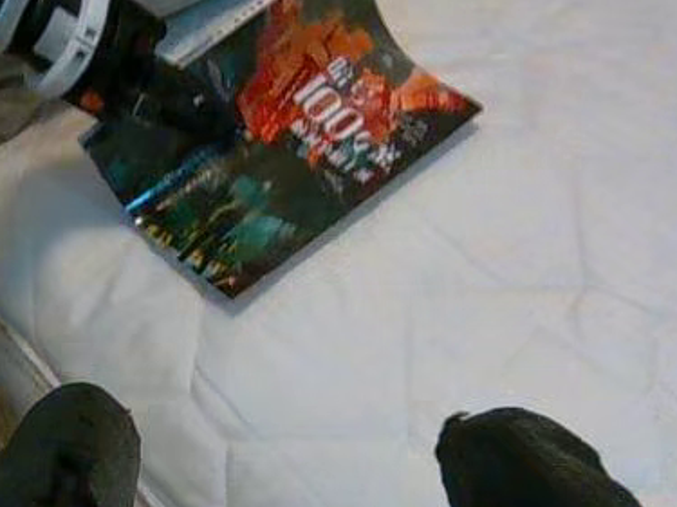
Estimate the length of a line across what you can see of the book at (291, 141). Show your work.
True span ≈ 13.4 cm
Edge pixels: (208, 31), (346, 214)
Span in the image = √((346 − 208)² + (214 − 31)²) = 229 px
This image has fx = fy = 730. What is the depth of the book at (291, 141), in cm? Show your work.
Depth = focal length × true span / span in the image = 730 × 13.4 / 229 = 42.7 cm
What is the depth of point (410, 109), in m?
0.428
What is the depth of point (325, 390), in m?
0.348
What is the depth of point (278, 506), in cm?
34.1
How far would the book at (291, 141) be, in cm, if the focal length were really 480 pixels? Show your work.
Depth = focal length × true span / span in the image = 480 × 13.4 / 229 = 28.1 cm
